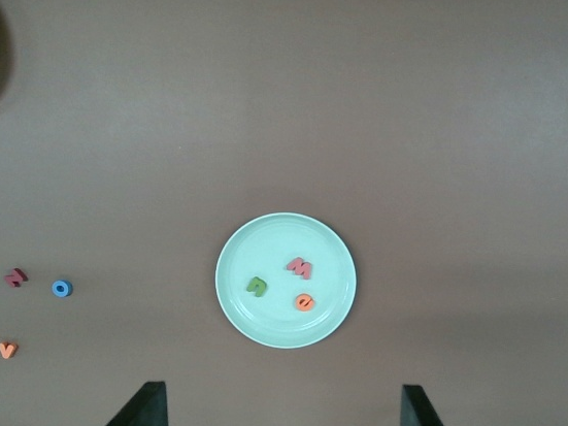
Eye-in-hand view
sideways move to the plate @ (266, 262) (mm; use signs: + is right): -54
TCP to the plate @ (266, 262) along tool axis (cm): 42
